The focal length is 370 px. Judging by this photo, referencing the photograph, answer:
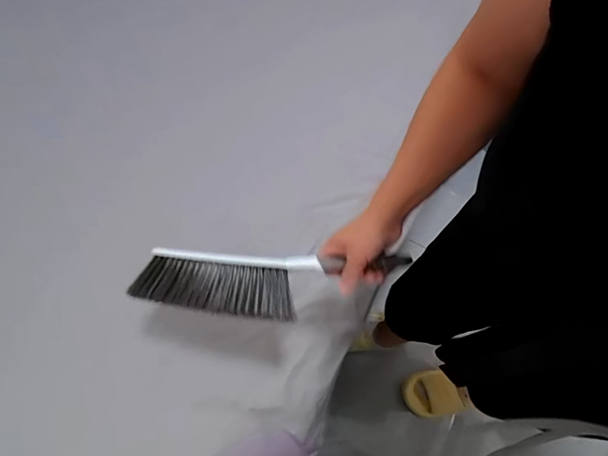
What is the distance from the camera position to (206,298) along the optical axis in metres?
0.499

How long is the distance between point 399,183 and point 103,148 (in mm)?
432

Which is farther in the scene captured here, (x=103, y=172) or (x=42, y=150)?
(x=103, y=172)

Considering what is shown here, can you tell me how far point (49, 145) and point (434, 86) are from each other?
0.508m

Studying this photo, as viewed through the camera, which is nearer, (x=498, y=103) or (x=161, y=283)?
(x=498, y=103)

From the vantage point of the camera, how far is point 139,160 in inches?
23.21

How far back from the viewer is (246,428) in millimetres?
533

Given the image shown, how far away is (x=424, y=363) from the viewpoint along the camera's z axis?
1019 millimetres

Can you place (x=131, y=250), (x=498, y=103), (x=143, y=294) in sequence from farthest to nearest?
(x=131, y=250) → (x=143, y=294) → (x=498, y=103)

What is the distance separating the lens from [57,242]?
2.069 feet

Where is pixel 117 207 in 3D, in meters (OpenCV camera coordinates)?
(-0.322, -0.035, 0.638)

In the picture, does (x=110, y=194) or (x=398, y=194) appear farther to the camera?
(x=110, y=194)

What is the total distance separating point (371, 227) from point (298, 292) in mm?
215

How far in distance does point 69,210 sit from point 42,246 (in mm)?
86

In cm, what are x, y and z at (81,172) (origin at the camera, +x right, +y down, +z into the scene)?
(-34.2, -8.6, 57.0)

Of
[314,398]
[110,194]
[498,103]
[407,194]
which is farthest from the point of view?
[110,194]

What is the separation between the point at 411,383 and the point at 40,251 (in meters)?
0.916

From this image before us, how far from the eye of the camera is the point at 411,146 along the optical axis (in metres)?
0.386

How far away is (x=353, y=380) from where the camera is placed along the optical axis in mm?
1000

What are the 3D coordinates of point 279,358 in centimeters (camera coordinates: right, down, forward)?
(-3.8, 20.6, 58.3)

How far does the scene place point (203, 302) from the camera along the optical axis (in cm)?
49.9

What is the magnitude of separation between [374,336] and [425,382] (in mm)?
186

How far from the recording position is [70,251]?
647mm
